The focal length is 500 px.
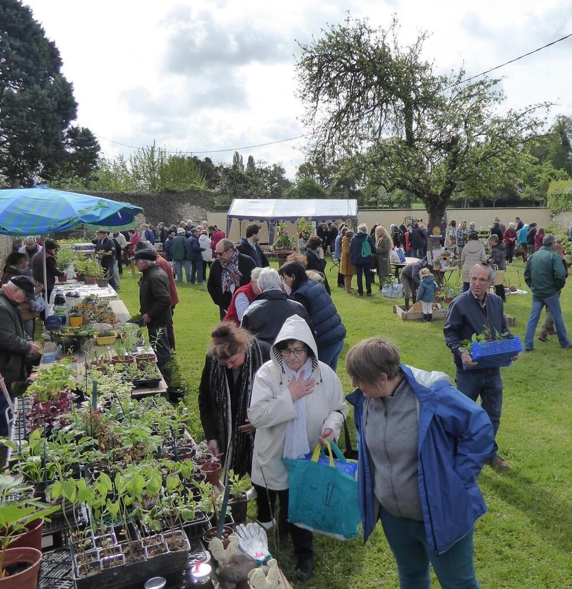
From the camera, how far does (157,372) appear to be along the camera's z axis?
15.4ft

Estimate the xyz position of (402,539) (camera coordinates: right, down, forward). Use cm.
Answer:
(52, 110, 224)

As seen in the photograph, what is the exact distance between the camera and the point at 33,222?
17.4 ft

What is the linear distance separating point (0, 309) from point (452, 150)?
643 inches

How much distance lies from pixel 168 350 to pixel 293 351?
13.0ft

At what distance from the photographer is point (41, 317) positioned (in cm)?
872

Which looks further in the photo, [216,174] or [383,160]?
[216,174]

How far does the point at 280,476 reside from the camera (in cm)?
290

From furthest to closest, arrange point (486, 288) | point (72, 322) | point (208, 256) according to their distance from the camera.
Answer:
point (208, 256) > point (72, 322) > point (486, 288)

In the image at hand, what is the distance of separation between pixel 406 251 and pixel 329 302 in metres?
15.0

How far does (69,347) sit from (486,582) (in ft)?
14.8

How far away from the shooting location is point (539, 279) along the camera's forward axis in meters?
7.18

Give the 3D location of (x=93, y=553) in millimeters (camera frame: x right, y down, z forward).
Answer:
(-793, 1063, 2050)

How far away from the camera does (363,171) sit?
18.4 metres

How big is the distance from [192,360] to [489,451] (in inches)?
236

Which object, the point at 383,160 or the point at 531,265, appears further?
the point at 383,160

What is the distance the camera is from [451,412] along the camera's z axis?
2.03 metres

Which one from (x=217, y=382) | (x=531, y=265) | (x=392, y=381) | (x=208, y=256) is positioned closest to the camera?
(x=392, y=381)

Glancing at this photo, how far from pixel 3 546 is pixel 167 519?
28.0 inches

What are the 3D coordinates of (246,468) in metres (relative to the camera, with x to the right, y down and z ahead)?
(-0.27, 1.19, 3.42)

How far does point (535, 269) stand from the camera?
719 centimetres

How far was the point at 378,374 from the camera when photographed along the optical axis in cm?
203
